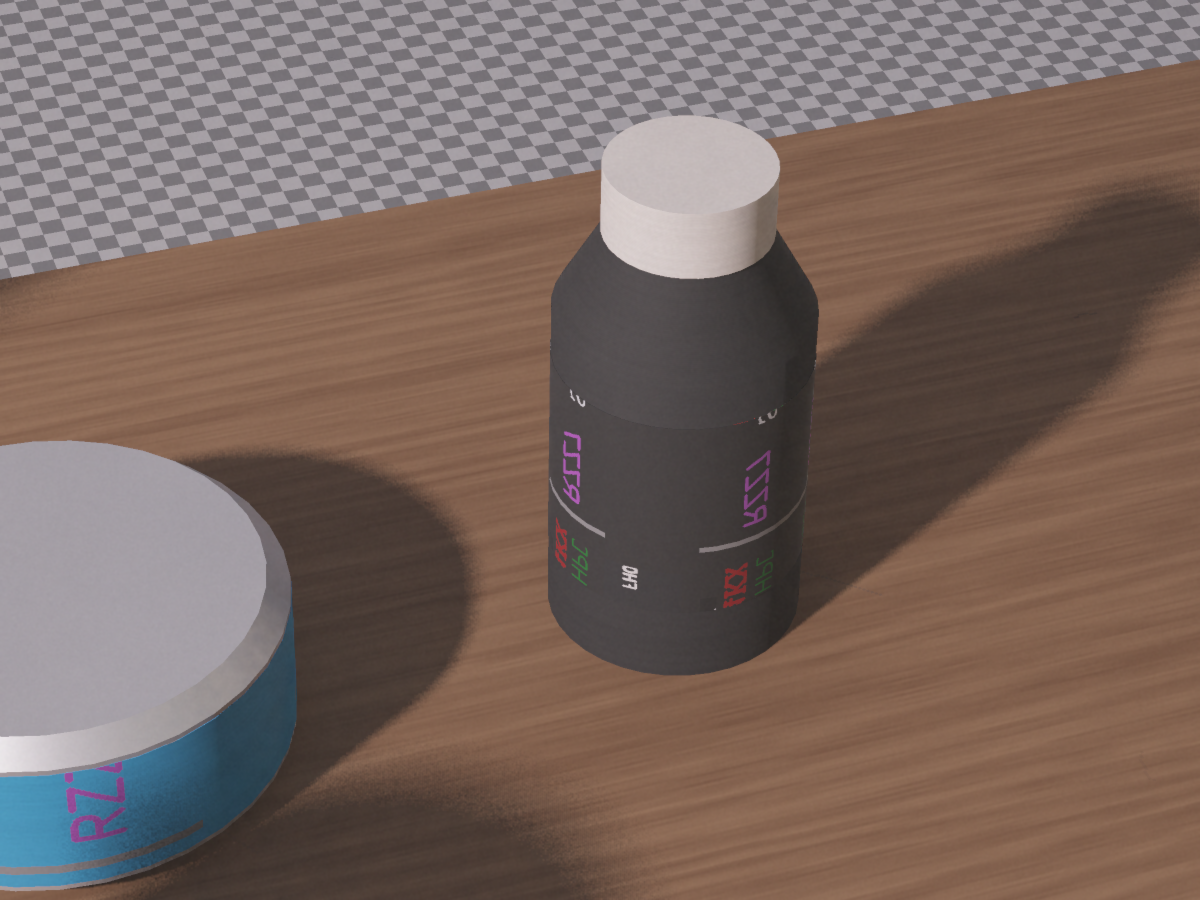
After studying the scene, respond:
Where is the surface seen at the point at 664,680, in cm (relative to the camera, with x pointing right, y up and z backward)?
(1.2, -4.1, -61.3)

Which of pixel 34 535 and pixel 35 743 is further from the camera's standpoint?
pixel 34 535

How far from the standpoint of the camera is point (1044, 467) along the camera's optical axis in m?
0.663

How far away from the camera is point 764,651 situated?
2.032ft

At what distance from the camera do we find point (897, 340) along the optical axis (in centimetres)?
69.5

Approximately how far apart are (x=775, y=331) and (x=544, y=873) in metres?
0.099

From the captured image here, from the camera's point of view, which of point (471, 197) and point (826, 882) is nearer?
point (826, 882)

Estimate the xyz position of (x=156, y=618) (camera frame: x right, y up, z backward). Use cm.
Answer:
(-7.4, -2.8, -57.1)

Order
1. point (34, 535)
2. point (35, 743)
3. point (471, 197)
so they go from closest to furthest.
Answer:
1. point (35, 743)
2. point (34, 535)
3. point (471, 197)

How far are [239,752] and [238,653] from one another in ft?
0.057

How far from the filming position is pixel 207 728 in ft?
1.834

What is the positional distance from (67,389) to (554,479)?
0.122 m

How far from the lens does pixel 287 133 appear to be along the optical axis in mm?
2276

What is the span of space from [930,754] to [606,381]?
0.089 meters

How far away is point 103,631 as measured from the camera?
1.863 ft

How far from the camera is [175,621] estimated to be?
1.871 ft

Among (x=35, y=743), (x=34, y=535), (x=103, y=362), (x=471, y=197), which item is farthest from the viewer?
(x=471, y=197)

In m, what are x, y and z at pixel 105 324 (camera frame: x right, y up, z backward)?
(-0.101, 0.026, -0.695)

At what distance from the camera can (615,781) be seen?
592mm

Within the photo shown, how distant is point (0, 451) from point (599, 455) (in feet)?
0.352

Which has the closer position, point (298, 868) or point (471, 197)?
point (298, 868)

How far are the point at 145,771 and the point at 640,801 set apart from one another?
0.088m

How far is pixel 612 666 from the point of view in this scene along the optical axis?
0.616 meters
